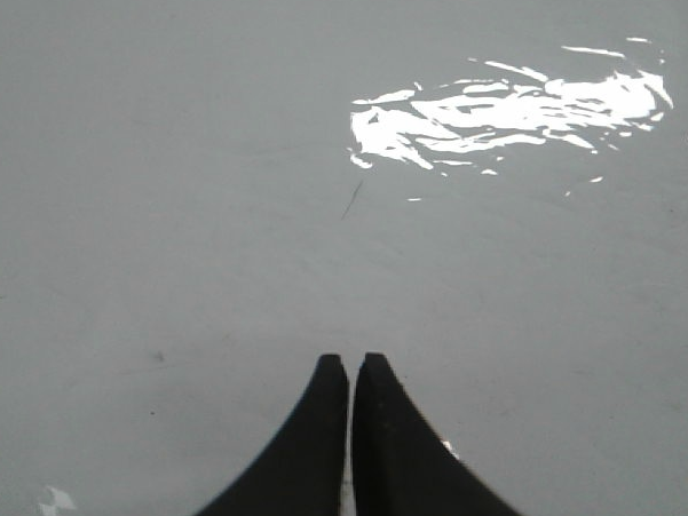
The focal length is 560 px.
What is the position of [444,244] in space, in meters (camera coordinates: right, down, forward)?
(0.036, -0.005, 0.202)

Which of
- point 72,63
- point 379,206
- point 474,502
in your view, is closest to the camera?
point 474,502

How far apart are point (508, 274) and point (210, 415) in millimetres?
112

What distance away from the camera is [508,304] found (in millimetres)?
195

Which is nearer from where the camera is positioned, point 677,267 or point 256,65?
point 677,267

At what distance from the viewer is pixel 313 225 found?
20.6 centimetres

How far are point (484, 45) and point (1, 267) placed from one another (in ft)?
0.661

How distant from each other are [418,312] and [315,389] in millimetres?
104

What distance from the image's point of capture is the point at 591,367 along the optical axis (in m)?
0.188

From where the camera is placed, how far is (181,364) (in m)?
0.194

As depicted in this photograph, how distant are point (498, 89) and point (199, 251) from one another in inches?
5.13

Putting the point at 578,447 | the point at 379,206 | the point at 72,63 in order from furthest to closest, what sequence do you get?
the point at 72,63 → the point at 379,206 → the point at 578,447

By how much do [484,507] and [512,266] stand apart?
0.140 meters

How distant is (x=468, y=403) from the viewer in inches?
7.35

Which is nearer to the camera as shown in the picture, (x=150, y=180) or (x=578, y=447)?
(x=578, y=447)

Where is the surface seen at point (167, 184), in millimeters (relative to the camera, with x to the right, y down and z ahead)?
(-66, -28, 213)

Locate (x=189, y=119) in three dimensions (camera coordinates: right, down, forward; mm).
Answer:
(-60, -54, 220)

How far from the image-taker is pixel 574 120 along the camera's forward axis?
21.4cm

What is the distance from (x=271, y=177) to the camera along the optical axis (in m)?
0.212

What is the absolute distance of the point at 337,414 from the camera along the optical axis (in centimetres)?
8.9

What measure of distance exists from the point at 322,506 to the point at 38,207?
18.9cm

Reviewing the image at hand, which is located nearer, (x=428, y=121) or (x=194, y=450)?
(x=194, y=450)

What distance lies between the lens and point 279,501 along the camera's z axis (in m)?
0.067
